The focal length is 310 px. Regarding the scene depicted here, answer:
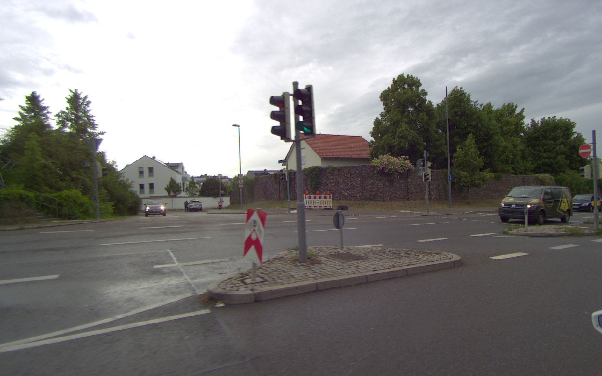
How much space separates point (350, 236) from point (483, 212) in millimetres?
15342

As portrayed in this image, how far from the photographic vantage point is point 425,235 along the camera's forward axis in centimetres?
1090

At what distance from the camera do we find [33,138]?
70.2 ft

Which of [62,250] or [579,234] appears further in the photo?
[579,234]

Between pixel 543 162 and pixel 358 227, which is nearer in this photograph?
pixel 358 227

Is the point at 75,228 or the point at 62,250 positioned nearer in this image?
the point at 62,250

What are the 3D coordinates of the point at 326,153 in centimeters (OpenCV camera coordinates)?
(316, -420, 3957)

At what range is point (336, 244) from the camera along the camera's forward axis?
8072mm

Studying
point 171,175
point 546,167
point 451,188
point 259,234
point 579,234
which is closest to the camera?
point 259,234

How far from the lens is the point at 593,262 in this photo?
6.78 metres

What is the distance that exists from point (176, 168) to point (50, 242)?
57.9m

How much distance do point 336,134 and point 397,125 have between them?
528 inches

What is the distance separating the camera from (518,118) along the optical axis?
153 ft

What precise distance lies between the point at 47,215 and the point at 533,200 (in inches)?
1007

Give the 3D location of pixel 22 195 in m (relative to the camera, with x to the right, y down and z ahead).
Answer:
(-11.95, 0.28, 13.55)

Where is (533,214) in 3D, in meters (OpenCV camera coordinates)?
(12.11, 1.32, 16.22)

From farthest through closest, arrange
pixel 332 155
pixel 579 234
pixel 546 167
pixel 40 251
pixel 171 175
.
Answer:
pixel 171 175 → pixel 546 167 → pixel 332 155 → pixel 579 234 → pixel 40 251

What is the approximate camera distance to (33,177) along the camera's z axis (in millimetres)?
18032

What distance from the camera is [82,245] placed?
26.8 ft

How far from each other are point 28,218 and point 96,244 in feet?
27.1

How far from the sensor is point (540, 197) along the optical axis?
1628 cm

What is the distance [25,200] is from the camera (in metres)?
13.9

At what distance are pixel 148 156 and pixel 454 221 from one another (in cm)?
5699
